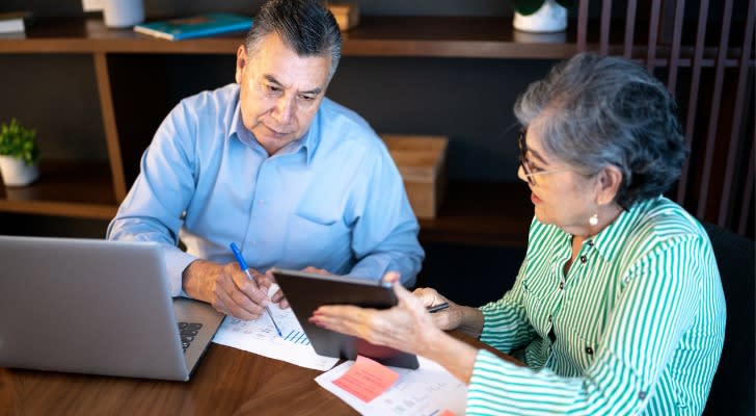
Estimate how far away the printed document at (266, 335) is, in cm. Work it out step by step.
Edge pixels: (218, 329), (338, 361)
Actual span ≈ 25.4 cm
Span in pixels = sqrt((338 - 218)^2 + (361 - 329)^2) = 124 px
Focal length ≈ 730 px
Distance = focal length * actual span / span in pixels = 730 * 25.4 / 124 = 149.5 cm
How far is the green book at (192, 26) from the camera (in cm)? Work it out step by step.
Edge pixels: (138, 33), (249, 17)
Actual span ≈ 37.3 cm
Span in pixels = sqrt((249 - 138)^2 + (33 - 17)^2) = 112 px
Distance = focal length * actual span / span in pixels = 730 * 37.3 / 112 = 243.1 cm
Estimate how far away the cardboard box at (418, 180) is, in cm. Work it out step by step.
Edge pixels: (420, 135), (420, 219)
Actual span ≈ 28.3 cm
Span in pixels = 219 - 135 = 84 px
Distance = focal length * actual span / span in pixels = 730 * 28.3 / 84 = 245.9 cm
